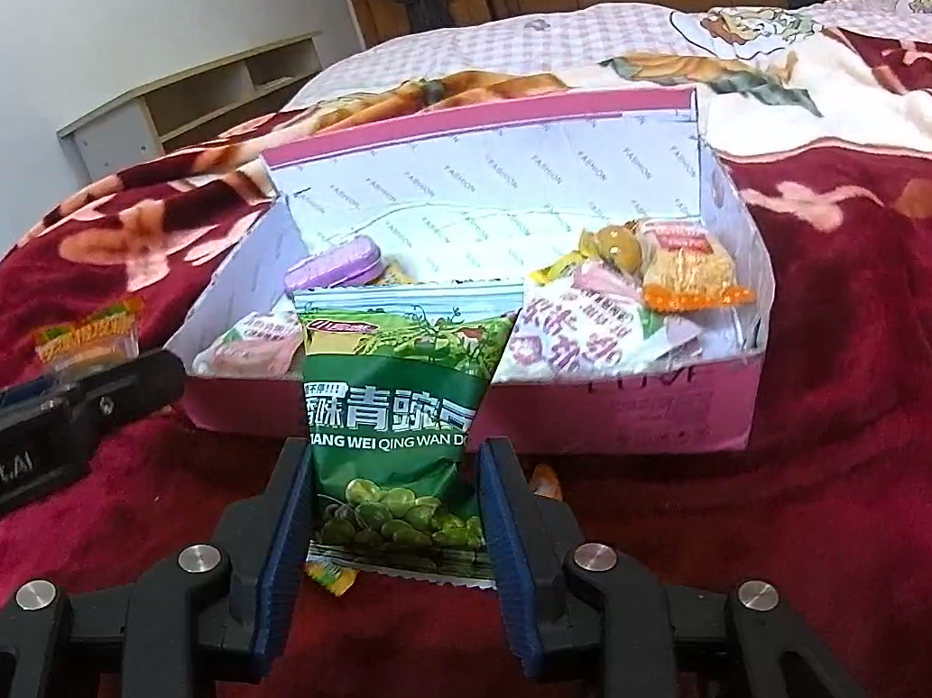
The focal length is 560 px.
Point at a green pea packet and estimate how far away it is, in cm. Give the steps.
Pixel: (397, 370)
Endpoints: (408, 285), (418, 575)
Size in pixels = √((418 - 408)² + (575 - 285)²) = 290 px
True size ≈ 6.5 cm
Distance from the camera = focal length · true size / size in pixels = 560 · 6.5 / 290 = 12.6 cm
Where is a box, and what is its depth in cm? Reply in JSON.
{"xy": [487, 190], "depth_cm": 33.1}
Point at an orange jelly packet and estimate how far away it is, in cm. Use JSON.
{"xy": [687, 263], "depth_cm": 21.3}
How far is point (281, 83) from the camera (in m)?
1.974
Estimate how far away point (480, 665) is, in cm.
15.0
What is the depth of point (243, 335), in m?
0.285
